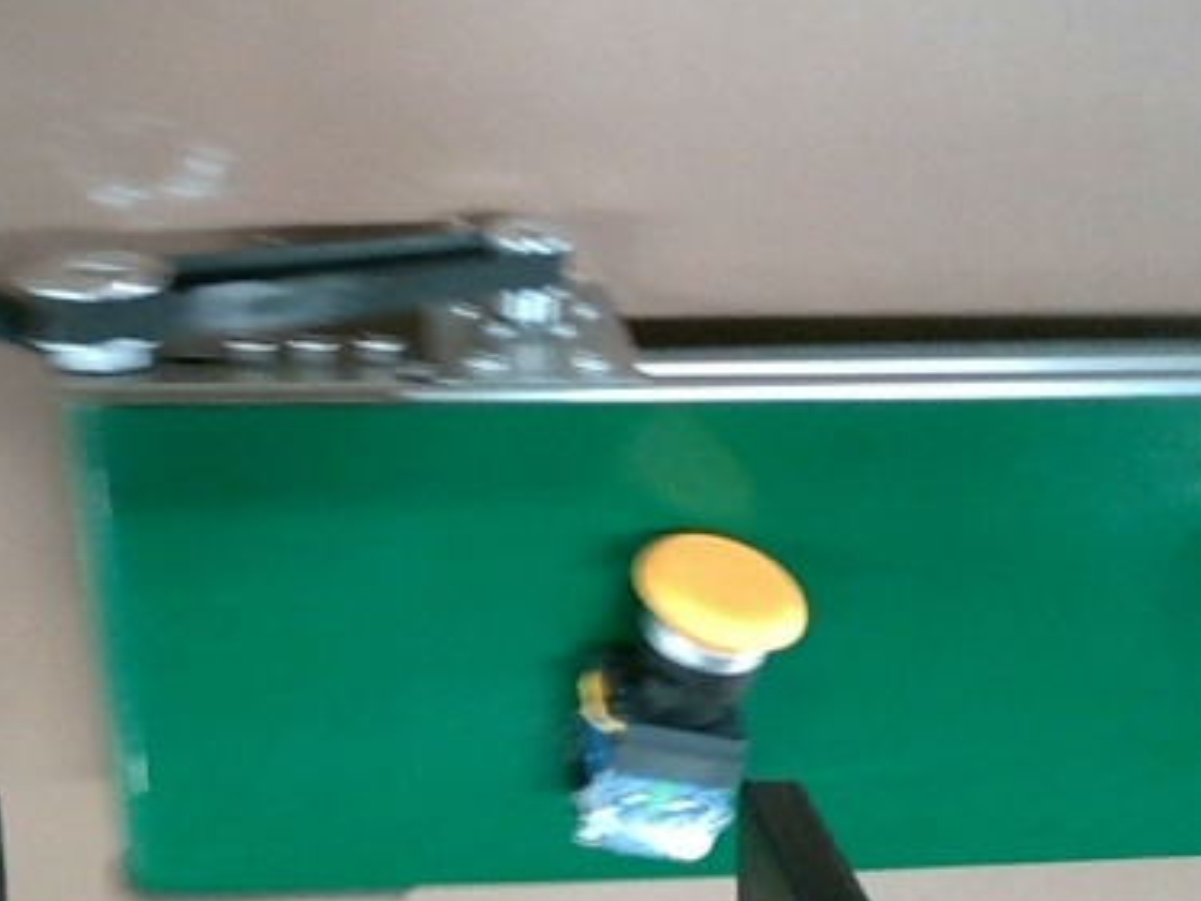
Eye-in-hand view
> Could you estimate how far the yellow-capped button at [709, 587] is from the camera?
29.6 centimetres
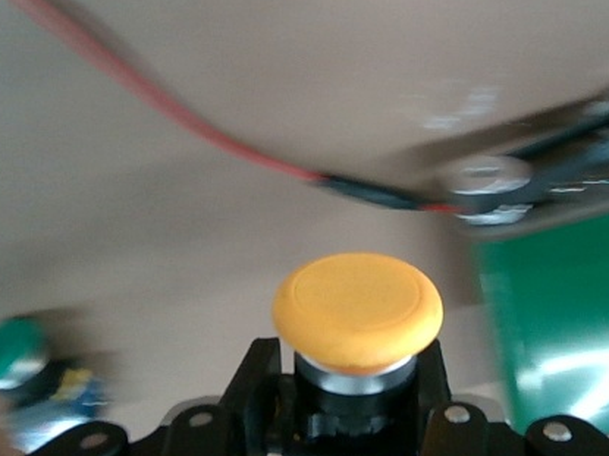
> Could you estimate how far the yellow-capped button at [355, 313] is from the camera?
12.4 centimetres
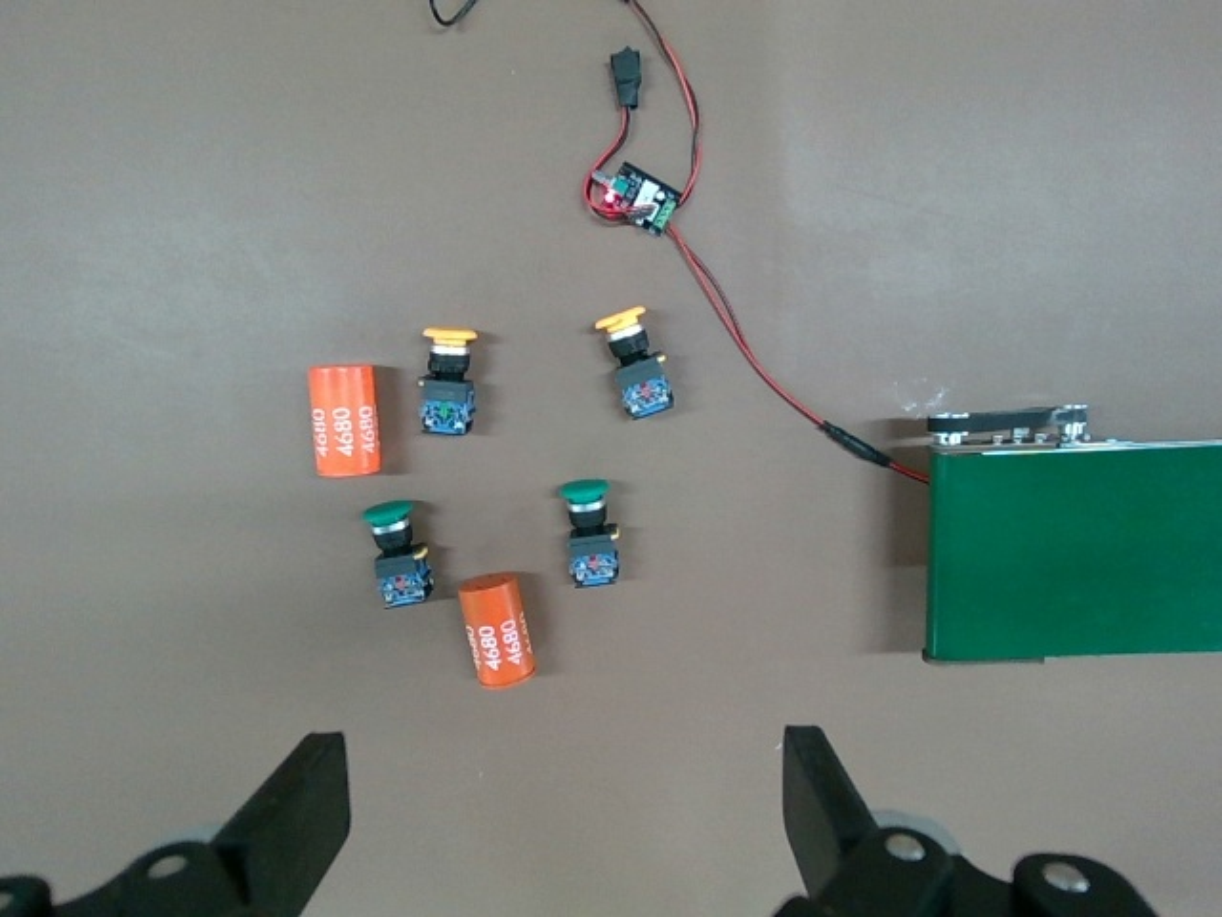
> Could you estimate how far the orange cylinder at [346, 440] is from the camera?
54.0 centimetres
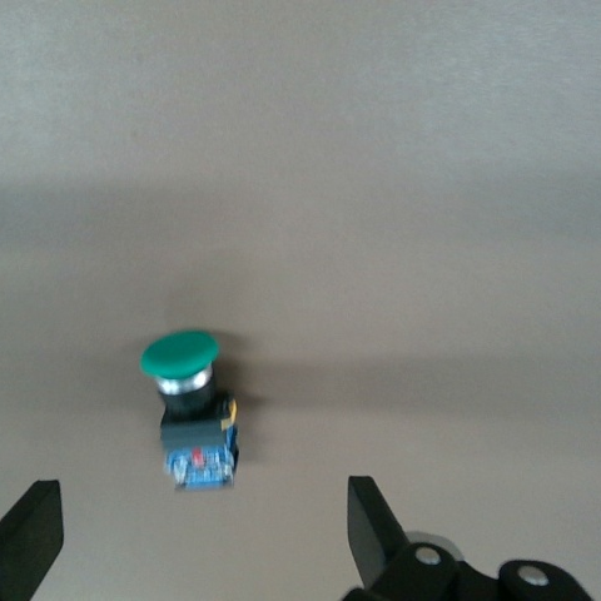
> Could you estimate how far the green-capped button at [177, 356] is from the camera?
23.3 centimetres
